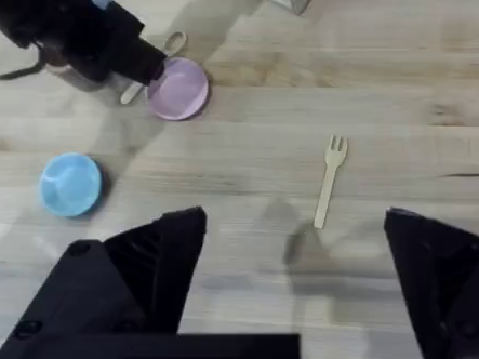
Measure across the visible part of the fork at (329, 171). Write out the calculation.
Physical size: about 11.1 cm
Edge pixels: (312, 226), (340, 137)
Size in pixels = sqrt((340 - 312)^2 + (226 - 137)^2) = 93 px
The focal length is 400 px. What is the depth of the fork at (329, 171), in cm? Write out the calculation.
Distance = focal length * physical size / size in pixels = 400 * 11.1 / 93 = 47.7 cm
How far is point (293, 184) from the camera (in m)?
0.47
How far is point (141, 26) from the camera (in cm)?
35.6
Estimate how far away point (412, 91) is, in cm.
47.2
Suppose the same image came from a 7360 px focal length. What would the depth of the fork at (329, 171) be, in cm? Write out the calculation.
Distance = focal length * physical size / size in pixels = 7360 * 11.1 / 93 = 878.5 cm
